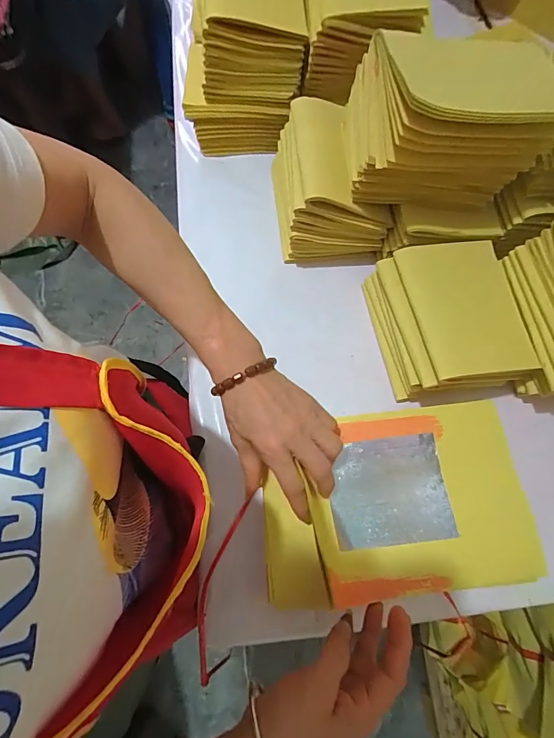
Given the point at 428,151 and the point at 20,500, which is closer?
the point at 20,500

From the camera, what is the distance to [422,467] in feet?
1.131

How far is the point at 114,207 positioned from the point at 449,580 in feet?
1.351

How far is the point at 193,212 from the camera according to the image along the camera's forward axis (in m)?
0.581

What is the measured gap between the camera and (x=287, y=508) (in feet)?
1.096

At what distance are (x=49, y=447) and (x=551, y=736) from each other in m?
0.803

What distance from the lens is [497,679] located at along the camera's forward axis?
0.713 m

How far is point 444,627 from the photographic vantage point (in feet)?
3.108

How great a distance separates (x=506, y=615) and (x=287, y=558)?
0.674 m

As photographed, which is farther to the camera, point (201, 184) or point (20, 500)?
point (201, 184)

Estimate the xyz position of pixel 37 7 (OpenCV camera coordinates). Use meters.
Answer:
(-0.833, -1.256, 1.311)

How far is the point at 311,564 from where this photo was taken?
316 mm

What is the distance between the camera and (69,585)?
5.69 inches

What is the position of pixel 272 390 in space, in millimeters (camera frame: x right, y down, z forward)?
(-4, 18, 309)

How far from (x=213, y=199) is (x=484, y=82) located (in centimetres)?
35.9

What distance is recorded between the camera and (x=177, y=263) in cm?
31.2

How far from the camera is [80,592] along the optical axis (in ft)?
0.485

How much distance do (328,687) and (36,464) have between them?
0.769ft

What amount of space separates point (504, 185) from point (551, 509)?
354mm

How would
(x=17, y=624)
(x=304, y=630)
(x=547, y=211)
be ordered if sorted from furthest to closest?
(x=547, y=211) > (x=304, y=630) > (x=17, y=624)

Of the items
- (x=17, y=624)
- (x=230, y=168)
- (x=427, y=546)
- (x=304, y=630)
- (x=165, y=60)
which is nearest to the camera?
(x=17, y=624)

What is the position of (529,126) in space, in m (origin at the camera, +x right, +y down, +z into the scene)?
(0.214, -0.206, 0.321)
